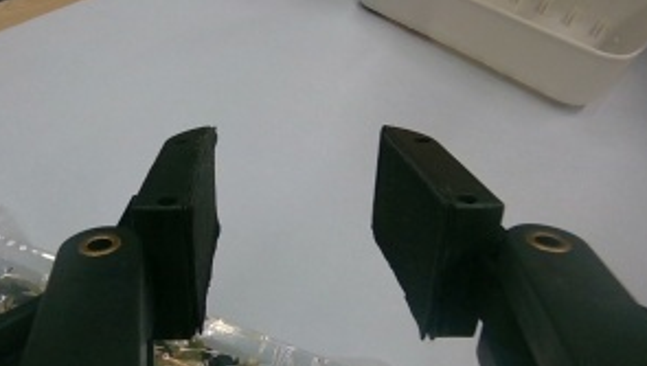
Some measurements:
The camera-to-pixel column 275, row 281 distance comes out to 0.240 m.
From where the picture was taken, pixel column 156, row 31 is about 0.366 m away.
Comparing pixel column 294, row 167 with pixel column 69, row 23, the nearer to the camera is pixel column 294, row 167.
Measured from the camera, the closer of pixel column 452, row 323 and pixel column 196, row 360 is pixel column 452, row 323.
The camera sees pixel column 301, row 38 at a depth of 0.391 m.
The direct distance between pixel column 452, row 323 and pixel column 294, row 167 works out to 0.212 m.
